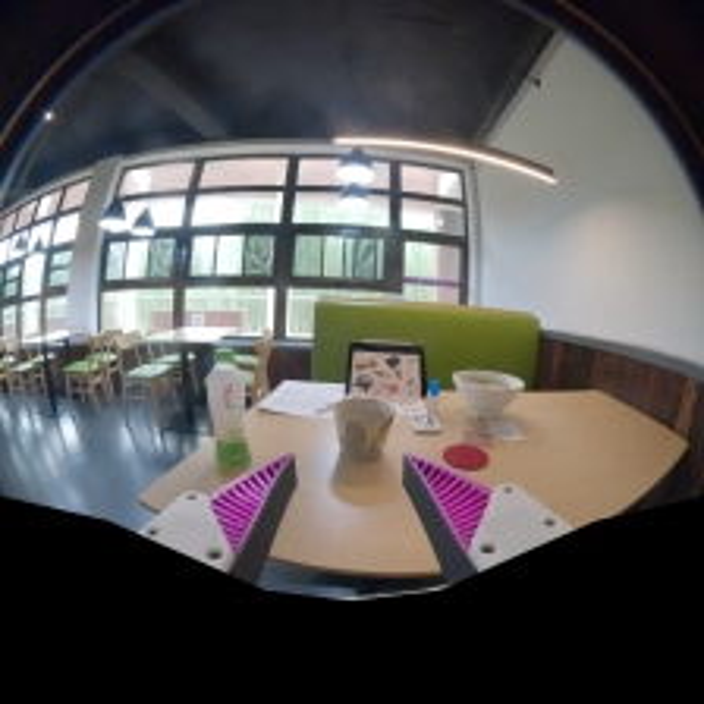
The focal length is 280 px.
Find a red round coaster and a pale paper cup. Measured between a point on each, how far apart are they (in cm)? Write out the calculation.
Red round coaster: at (466, 457), depth ≈ 44.0 cm
Pale paper cup: at (366, 429), depth ≈ 42.8 cm
Difference in the image plane ≈ 19.6 cm
Depth difference = 44.0 − 42.8 = 1.2 cm
Straight-line distance = √(difference in the image plane² + depth difference²) = √(19.6² + 1.2²) = 19.6 cm
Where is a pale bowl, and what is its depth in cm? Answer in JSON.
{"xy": [488, 394], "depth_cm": 57.9}
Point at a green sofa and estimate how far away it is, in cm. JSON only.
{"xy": [441, 334], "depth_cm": 140.6}
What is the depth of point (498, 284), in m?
2.75
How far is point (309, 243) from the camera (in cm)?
315.8
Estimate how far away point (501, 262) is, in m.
2.65
